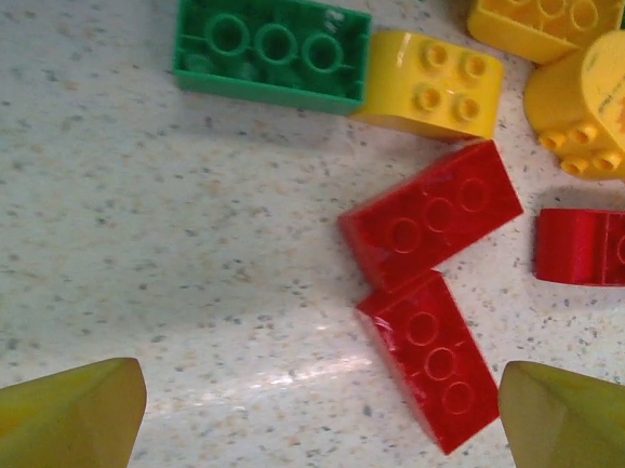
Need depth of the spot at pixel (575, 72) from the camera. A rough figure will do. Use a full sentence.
The spot at pixel (575, 72) lies at roughly 158 millimetres from the camera.
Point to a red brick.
(434, 364)
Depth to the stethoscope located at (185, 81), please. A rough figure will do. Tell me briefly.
I can't see the stethoscope here.
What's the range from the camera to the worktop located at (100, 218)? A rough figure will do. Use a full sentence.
The camera is separated from the worktop located at (100, 218) by 149 millimetres.
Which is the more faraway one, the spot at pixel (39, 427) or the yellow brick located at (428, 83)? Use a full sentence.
Of the two, the spot at pixel (39, 427) and the yellow brick located at (428, 83), the farther is the yellow brick located at (428, 83).
